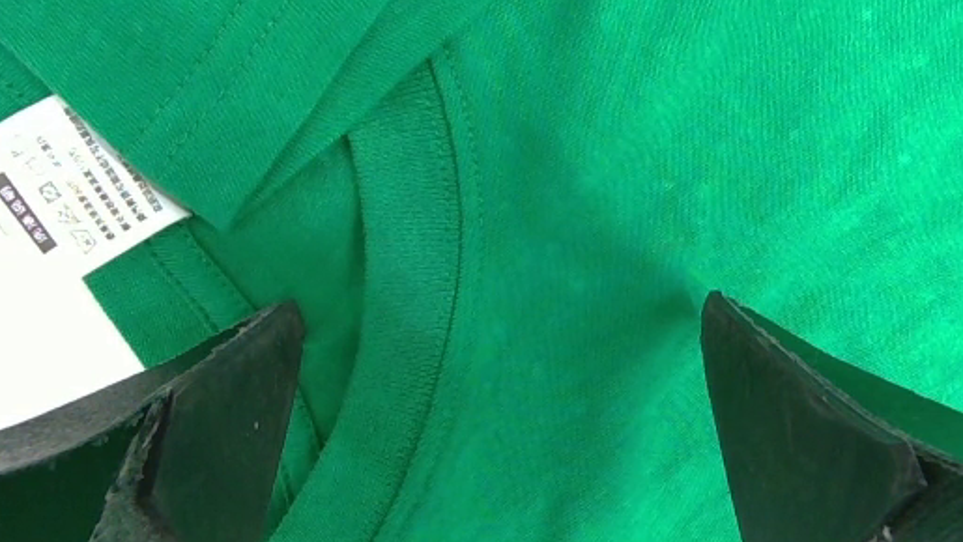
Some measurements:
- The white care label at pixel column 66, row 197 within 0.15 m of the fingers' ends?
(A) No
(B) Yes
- B
